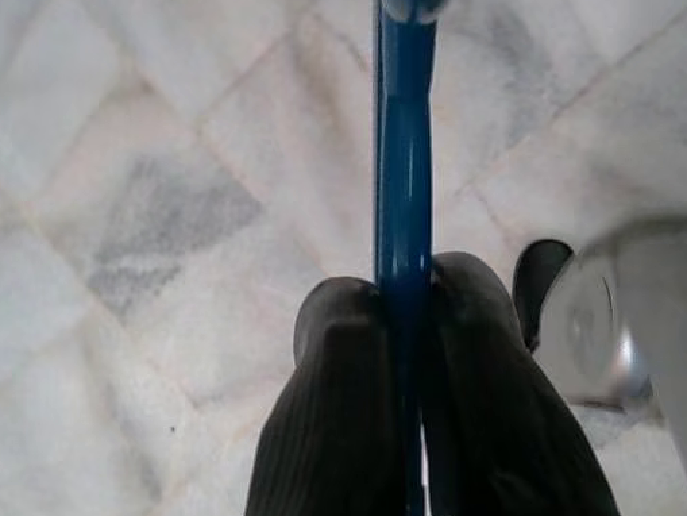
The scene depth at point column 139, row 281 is 72.3 cm.
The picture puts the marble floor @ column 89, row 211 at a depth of 73.1 cm.
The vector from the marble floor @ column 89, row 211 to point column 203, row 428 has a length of 32.1 cm.
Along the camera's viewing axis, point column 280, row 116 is 66.6 cm out.
